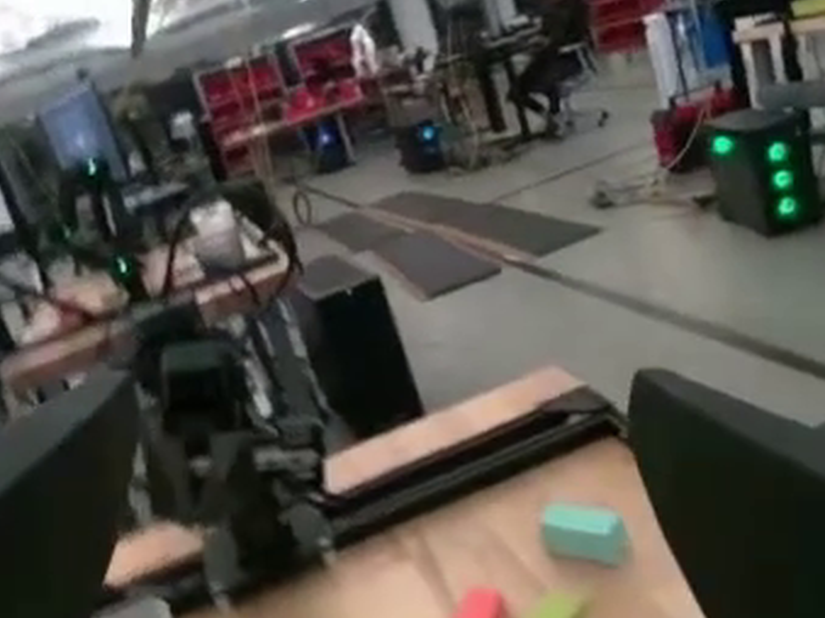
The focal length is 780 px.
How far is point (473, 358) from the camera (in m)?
3.158
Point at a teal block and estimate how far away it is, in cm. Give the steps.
Position in the image: (582, 529)
Edges: (544, 528), (625, 540)
Span in pixels = √((625 − 544)² + (540 − 528)²) = 82 px
Actual span ≈ 6.4 cm
Depth = focal length × actual span / span in pixels = 780 × 6.4 / 82 = 60.9 cm
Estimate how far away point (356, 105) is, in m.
5.650
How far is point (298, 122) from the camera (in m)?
5.603
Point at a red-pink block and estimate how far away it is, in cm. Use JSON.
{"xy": [480, 614], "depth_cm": 58.7}
